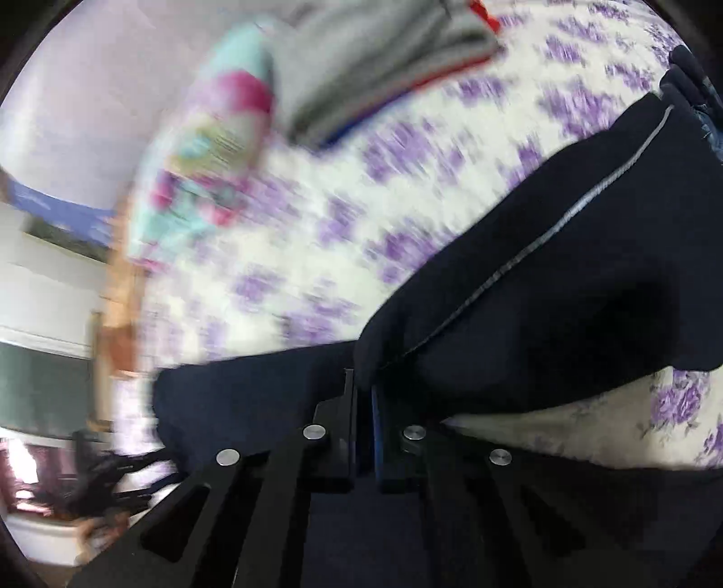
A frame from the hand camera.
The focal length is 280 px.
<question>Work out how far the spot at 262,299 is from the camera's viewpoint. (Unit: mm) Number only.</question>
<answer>222</answer>
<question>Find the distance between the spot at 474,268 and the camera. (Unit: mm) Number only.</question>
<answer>129</answer>
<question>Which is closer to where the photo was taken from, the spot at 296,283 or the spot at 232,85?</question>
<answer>spot at 296,283</answer>
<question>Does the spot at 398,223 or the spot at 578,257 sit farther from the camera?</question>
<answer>spot at 398,223</answer>
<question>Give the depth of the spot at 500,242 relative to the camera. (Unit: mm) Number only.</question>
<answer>124</answer>
